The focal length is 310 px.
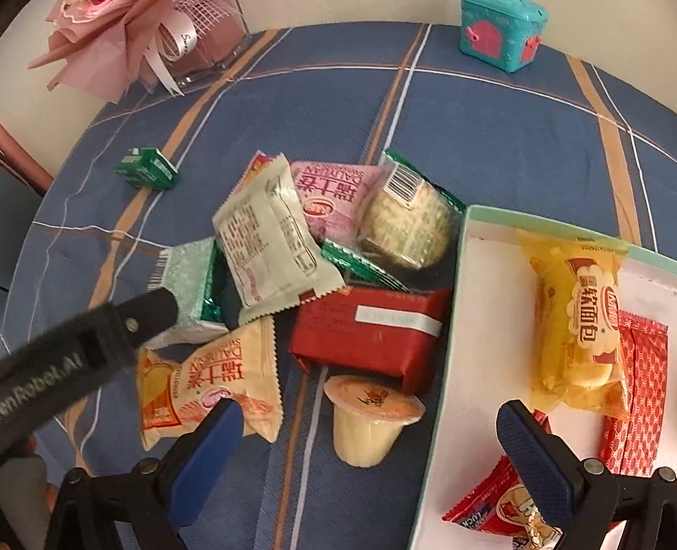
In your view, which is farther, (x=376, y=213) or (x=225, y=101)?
(x=225, y=101)

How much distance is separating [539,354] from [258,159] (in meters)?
0.214

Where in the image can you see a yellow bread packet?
(581,319)

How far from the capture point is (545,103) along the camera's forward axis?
212mm

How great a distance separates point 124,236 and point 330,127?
0.707 ft

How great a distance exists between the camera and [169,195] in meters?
0.248

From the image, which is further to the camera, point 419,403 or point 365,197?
point 365,197

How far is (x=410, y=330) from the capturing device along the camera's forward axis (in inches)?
5.55

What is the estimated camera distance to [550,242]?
0.451 ft

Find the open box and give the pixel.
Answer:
(454, 279)

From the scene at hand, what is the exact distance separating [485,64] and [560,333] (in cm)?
29.7

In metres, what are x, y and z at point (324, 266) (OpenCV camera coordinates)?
(-0.007, -0.005, 0.155)

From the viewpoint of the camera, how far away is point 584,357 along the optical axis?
9.8 cm

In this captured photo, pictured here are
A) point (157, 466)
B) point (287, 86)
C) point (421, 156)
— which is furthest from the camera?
point (287, 86)

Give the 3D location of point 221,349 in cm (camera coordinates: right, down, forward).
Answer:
(-6.4, 3.8, 15.3)

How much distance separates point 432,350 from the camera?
0.469 feet

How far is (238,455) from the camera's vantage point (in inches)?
6.03

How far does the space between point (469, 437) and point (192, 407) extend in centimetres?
14.8

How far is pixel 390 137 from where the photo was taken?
0.218m
